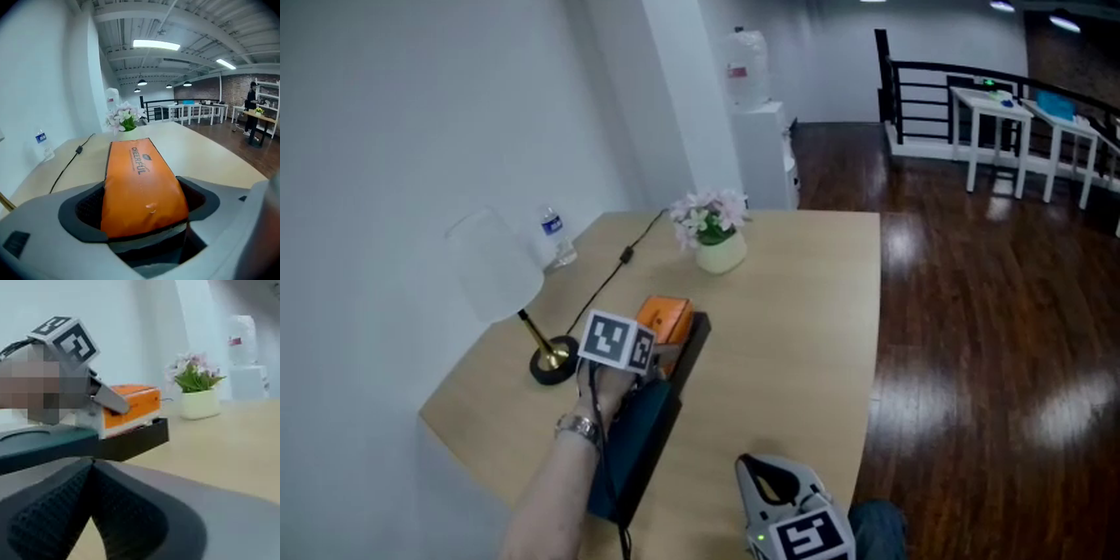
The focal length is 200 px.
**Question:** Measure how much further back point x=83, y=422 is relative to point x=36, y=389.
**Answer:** Roughly 7.8 cm.

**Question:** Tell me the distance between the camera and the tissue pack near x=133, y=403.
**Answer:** Roughly 35.5 cm.

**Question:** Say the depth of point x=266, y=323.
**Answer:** Roughly 312.0 cm.

